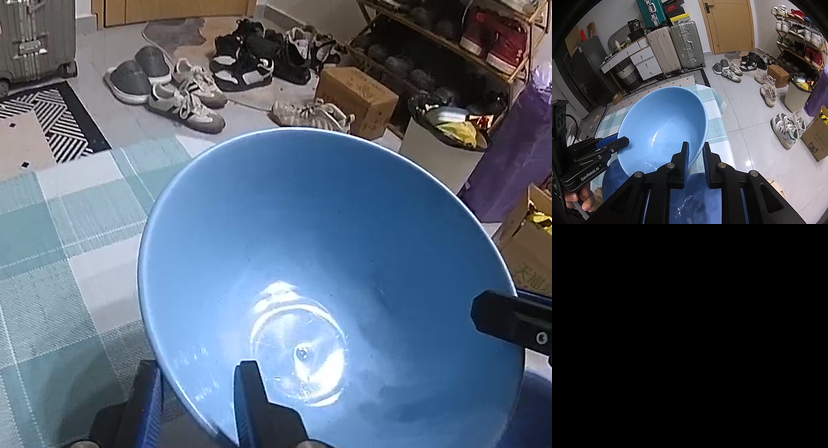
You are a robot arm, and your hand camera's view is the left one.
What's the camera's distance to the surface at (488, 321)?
It's 0.2m away.

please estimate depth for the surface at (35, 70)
The depth is 1.4m.

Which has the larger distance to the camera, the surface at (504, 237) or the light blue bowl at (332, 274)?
It's the surface at (504, 237).

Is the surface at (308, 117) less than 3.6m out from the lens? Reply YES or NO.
YES

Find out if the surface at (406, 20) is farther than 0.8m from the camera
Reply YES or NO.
YES

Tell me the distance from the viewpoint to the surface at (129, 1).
I'd estimate 2.0m.

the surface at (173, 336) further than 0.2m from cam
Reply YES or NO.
NO

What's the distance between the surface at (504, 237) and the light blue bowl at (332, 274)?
Looks like 1.2m.

